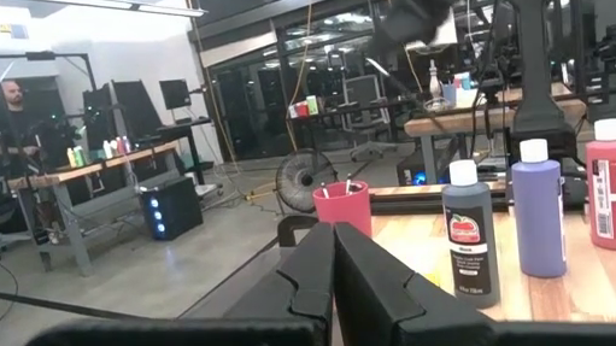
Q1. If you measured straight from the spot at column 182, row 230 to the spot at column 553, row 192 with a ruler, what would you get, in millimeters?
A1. 3462 millimeters.

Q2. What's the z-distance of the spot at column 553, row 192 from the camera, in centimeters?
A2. 44.4 centimeters.

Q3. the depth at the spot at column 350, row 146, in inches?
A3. 182.1 inches.

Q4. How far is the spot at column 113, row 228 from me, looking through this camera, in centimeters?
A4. 362.8 centimeters.

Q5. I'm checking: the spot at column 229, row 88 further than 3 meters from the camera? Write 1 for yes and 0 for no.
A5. 1

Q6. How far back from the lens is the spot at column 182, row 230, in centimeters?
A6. 355.8 centimeters.

